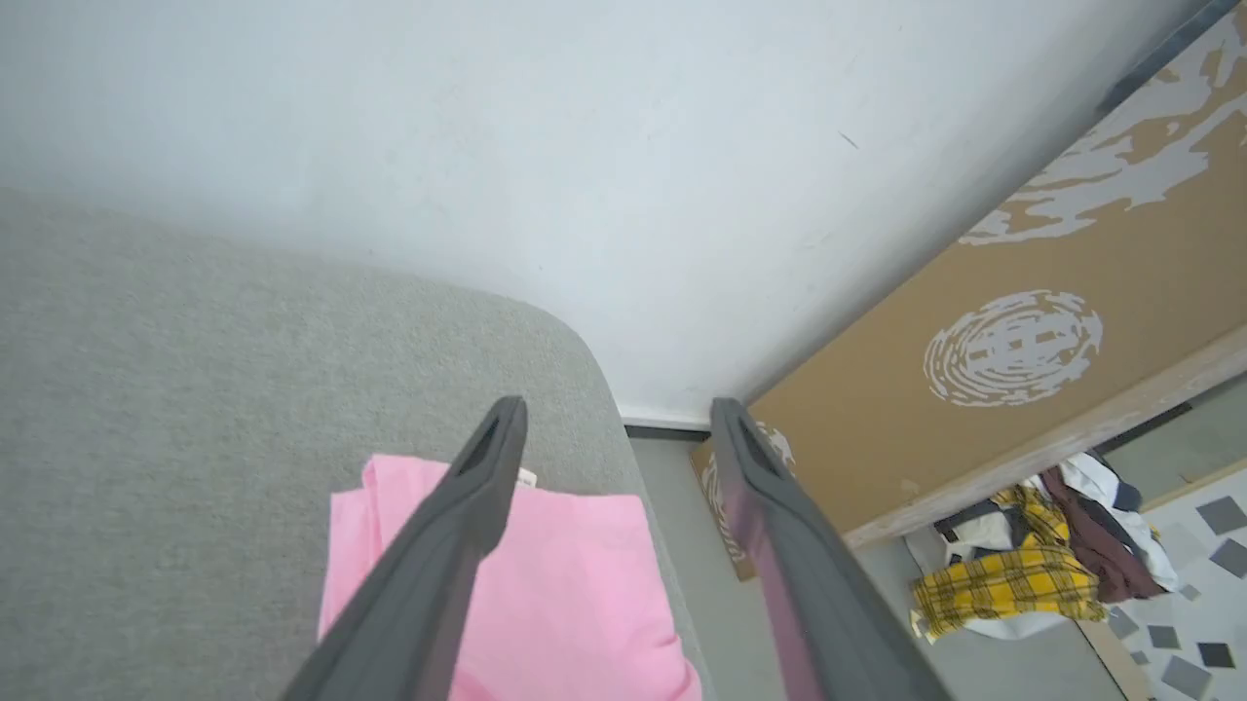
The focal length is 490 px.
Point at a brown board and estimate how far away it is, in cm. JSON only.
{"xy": [1072, 282], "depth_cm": 46.3}
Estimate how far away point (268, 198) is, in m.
0.385
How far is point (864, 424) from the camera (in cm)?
63.9
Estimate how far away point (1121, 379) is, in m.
0.427
